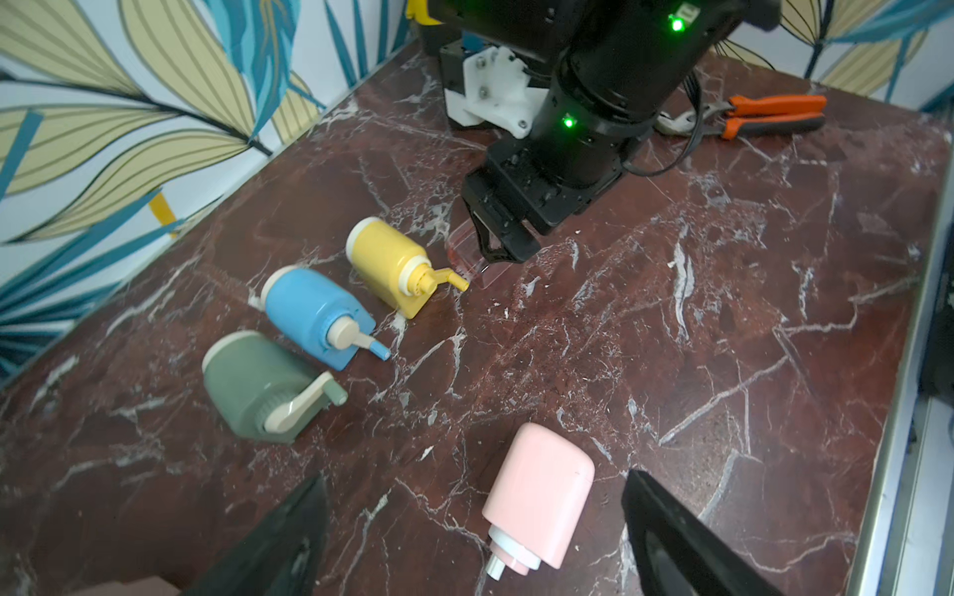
Looking through the camera, the pink sharpener at <540, 495> is about 207 millimeters away.
The distance separating the tray at <465, 252> and the pink sharpener at <540, 495> is roughly 242 millimeters.
The tray at <465, 252> lies at roughly 379 millimeters from the camera.
